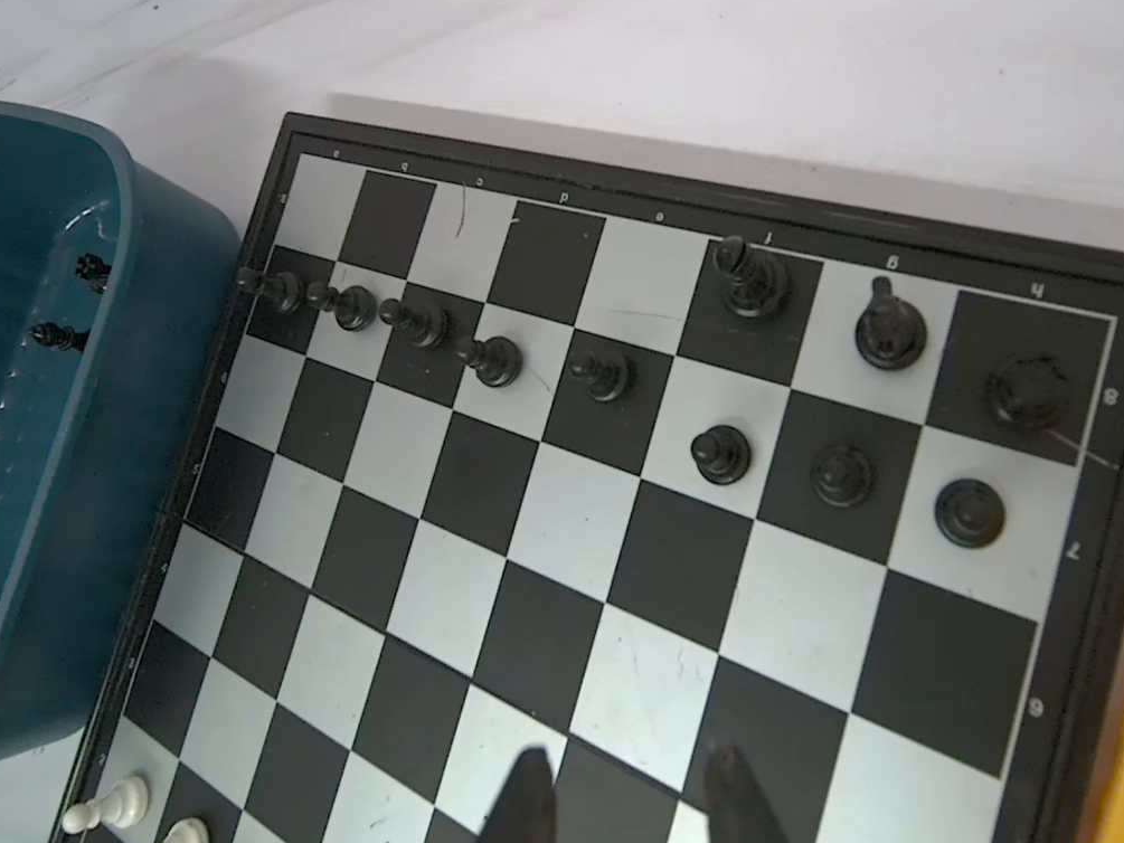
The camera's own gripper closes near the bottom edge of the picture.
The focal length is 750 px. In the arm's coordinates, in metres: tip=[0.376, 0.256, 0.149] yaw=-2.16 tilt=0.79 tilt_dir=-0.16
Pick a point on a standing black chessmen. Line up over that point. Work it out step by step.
Standing black chessmen: pixel (749, 275)
Going straight down, the gripper lands at: (782, 663)
Gap right in the picture ~ 0.001 m
Gap up in the picture ~ 0.093 m
Picture right, in the arm's axes = (cos(yaw), sin(yaw)) = (cos(-2.16), sin(-2.16)) = (-0.556, -0.831)
Picture up, in the arm's axes = (-sin(yaw), cos(yaw)) = (0.831, -0.556)
Move = gap right * picture right + gap up * picture up = 0.001 * (-0.556, -0.831) + 0.093 * (0.831, -0.556) = (0.077, -0.053) m
Goal = tip + move = (0.376, 0.256) + (0.077, -0.053) = (0.453, 0.203) m
Distance to move = sqrt(0.077**2 + (-0.053)**2) = 0.093 m
Already lined up (within 0.02 m)? 0.093 >= 0.02, so no
